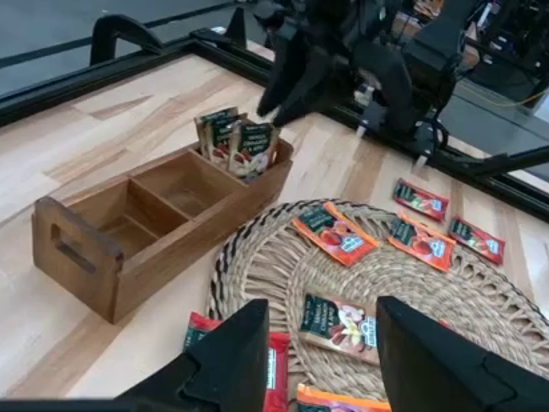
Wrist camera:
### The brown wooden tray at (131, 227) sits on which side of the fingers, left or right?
left

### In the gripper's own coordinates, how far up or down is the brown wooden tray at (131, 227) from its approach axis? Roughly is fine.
down 5 centimetres

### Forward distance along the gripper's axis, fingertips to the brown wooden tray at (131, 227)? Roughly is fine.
23 centimetres

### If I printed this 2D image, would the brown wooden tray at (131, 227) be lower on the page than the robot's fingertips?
no

